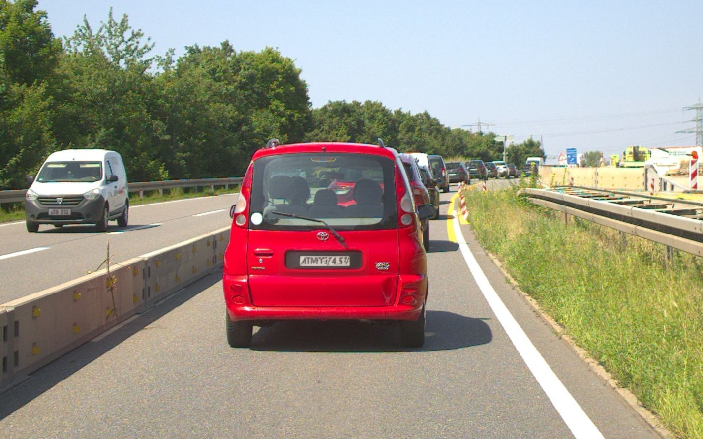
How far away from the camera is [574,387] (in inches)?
446

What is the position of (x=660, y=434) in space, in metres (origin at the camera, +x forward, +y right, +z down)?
(9.34, 1.71, 1.19)

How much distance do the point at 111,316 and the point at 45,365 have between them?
2573 mm

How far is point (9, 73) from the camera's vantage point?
55181 millimetres

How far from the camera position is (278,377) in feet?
38.9

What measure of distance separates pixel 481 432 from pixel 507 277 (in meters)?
12.3

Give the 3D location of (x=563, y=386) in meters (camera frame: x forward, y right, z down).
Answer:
(11.33, 1.42, 1.12)

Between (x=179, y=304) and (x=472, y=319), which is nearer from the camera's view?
(x=472, y=319)

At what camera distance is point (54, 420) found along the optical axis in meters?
9.87

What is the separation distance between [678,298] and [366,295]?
109 inches

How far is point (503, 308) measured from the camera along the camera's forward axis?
56.8 feet

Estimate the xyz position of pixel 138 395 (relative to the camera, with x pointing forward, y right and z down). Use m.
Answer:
(11.01, -1.39, 1.14)

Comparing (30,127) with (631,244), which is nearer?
(631,244)

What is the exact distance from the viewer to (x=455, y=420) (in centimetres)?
992

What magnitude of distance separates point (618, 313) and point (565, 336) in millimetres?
1617

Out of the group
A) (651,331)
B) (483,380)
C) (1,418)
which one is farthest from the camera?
(651,331)

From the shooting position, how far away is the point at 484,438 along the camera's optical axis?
9.19 metres

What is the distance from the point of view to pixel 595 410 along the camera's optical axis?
33.9ft

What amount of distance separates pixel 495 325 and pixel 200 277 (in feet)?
18.1

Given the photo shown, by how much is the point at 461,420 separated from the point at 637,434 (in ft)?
3.71

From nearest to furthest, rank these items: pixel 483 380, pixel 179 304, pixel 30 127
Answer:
pixel 483 380 → pixel 179 304 → pixel 30 127

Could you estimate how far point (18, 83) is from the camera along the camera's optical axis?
5498 cm

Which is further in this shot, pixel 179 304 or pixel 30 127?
pixel 30 127
